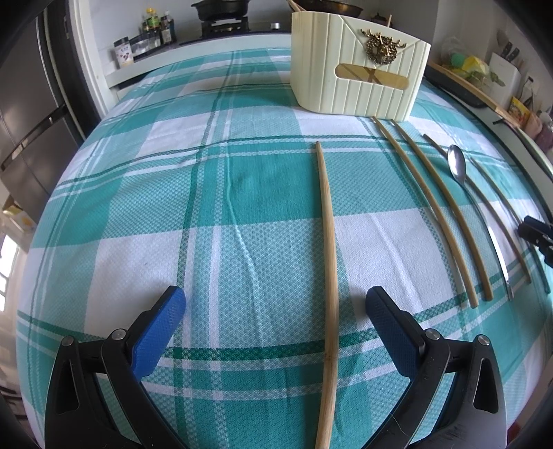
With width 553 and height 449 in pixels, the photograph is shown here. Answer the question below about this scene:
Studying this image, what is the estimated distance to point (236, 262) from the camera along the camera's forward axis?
12.2 cm

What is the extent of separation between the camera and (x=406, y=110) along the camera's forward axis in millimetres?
207

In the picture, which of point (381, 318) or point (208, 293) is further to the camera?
point (208, 293)

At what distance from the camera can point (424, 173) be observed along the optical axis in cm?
16.8

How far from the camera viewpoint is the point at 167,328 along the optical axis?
83 millimetres

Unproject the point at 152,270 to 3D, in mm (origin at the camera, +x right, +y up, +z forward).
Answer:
(-77, -26, 117)

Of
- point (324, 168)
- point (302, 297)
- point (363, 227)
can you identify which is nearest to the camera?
point (302, 297)

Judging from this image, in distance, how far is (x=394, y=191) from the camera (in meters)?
0.152

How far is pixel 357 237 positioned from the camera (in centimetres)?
13.1

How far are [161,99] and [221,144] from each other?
0.219 metres

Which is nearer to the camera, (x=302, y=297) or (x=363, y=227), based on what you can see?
(x=302, y=297)

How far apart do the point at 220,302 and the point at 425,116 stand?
0.385 m

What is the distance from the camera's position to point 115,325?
95mm

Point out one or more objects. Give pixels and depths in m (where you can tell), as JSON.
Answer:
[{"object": "spoon", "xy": [456, 165]}, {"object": "box", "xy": [359, 68], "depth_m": 0.169}, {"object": "fridge", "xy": [31, 121]}]

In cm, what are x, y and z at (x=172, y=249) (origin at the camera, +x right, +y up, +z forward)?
(-6.5, -1.3, 12.5)

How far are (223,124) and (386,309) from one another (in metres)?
0.222

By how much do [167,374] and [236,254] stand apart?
0.269ft

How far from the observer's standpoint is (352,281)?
0.374ft
